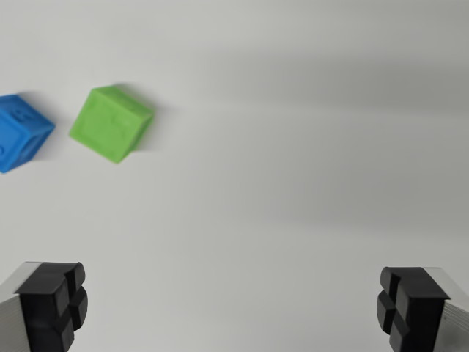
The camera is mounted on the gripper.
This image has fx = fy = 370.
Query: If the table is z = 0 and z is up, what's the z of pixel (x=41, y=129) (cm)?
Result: 2.7
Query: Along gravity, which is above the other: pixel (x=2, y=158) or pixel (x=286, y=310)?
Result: pixel (x=2, y=158)
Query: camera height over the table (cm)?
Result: 41.8
